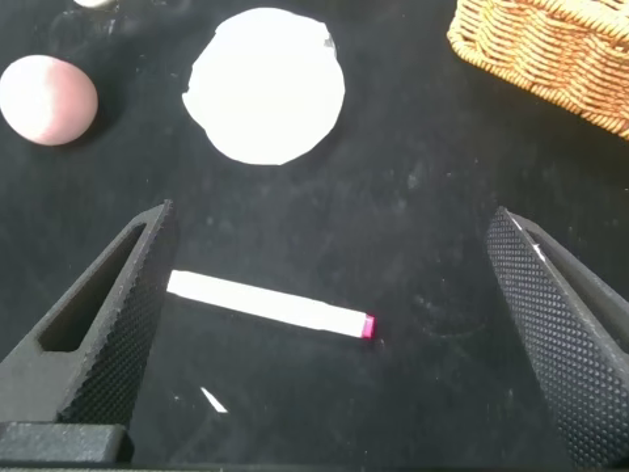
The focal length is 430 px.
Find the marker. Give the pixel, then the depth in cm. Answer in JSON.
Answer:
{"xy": [264, 306], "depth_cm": 25.3}

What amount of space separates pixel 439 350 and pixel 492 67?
0.582 feet

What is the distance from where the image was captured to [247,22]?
0.945 feet

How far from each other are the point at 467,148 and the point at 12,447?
0.260 m

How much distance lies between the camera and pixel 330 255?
0.862 feet

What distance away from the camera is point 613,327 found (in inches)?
3.32

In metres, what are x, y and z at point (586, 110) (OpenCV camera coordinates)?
(0.156, -0.072, 0.248)

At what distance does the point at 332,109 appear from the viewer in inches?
11.11

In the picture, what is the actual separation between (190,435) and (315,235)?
0.142 metres

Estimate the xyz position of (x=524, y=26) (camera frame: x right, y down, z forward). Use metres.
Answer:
(0.112, -0.111, 0.230)

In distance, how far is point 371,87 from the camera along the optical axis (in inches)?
11.45

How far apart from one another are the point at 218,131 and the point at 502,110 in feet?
0.603

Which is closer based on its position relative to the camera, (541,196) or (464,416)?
(464,416)

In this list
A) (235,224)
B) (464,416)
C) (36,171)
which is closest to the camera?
(464,416)

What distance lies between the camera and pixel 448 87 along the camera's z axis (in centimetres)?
27.8

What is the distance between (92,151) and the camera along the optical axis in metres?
0.330

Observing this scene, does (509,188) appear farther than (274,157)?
No

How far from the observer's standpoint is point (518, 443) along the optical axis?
0.697ft
